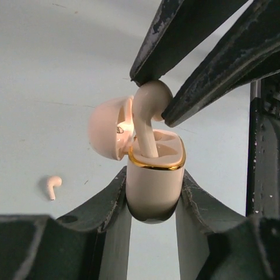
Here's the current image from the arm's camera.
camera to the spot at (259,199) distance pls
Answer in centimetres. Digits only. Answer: 38.1
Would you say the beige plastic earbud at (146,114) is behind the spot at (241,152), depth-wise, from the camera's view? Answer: no
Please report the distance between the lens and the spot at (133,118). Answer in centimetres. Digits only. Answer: 9.4
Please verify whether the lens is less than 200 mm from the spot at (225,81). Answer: yes
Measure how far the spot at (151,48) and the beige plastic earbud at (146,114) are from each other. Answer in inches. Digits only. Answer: 0.9
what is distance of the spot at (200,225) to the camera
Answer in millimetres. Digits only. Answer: 66
